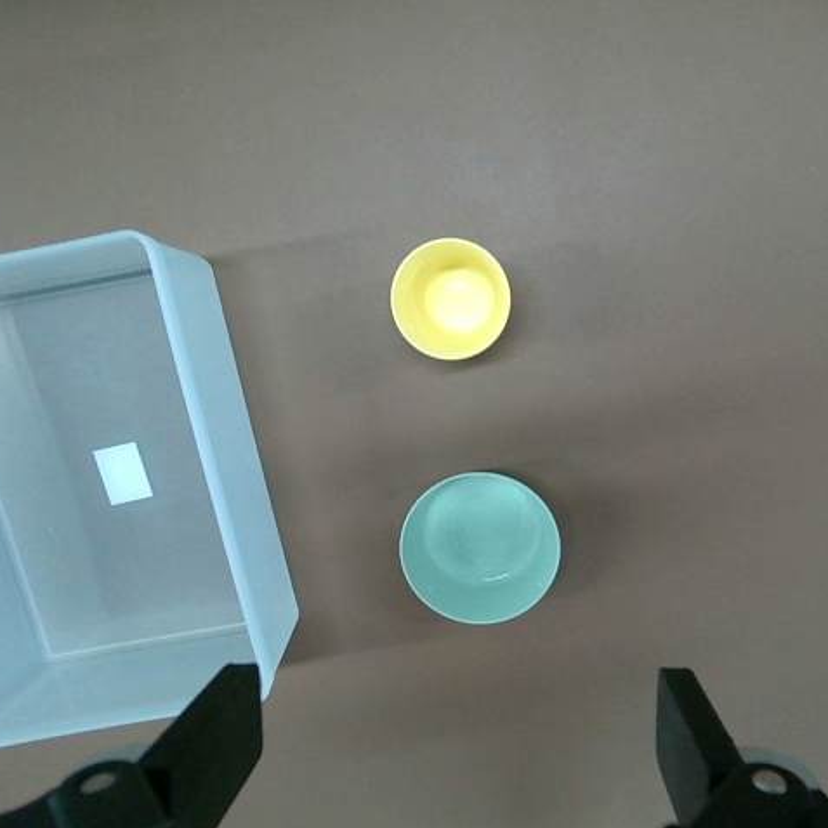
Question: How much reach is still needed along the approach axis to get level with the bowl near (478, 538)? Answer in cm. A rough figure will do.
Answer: 38 centimeters ahead.

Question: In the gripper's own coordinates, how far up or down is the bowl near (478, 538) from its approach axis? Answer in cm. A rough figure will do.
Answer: It's 6 centimeters down.

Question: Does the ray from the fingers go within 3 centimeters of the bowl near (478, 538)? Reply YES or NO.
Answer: NO.

